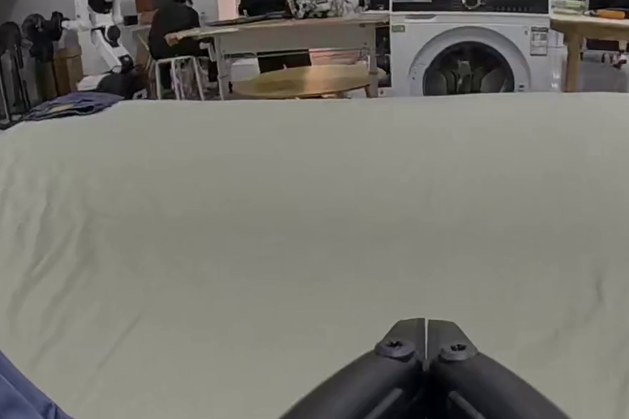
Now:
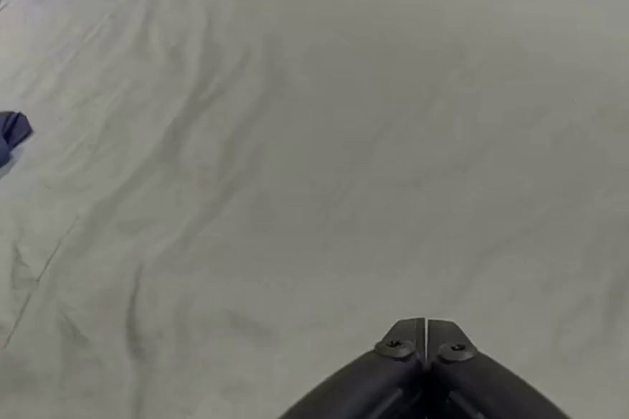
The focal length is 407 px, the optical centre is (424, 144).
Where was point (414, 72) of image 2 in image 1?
[192, 237]
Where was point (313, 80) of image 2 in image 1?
[114, 254]
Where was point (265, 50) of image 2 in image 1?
[86, 227]
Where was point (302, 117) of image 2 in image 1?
[101, 287]
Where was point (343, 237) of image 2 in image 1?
[114, 379]
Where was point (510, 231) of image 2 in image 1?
[230, 367]
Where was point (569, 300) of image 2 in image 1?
out of view
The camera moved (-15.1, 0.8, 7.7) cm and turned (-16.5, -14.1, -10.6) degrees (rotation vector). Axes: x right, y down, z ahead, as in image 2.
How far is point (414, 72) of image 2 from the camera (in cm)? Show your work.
Match in image 1: (192, 237)
Lens distortion: too large to triangulate
Depth by eye ~ 39.6 cm
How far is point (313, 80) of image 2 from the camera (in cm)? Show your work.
Match in image 1: (114, 254)
Lens distortion: too large to triangulate
Depth by eye ~ 37.5 cm
